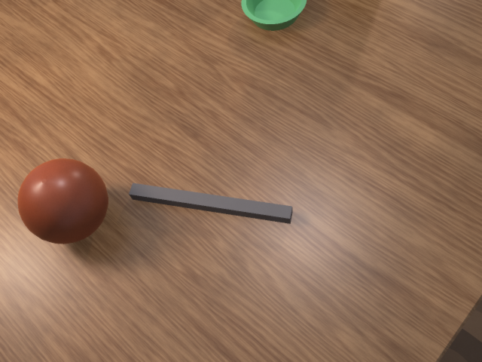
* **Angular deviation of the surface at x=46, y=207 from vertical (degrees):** 54
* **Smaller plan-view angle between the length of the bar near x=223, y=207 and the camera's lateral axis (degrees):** 13
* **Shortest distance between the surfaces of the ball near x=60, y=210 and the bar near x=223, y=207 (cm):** 2
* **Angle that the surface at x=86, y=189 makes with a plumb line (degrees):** 37
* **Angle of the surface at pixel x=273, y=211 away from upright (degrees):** 89
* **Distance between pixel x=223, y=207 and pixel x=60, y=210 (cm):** 12
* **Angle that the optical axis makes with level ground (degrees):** 61
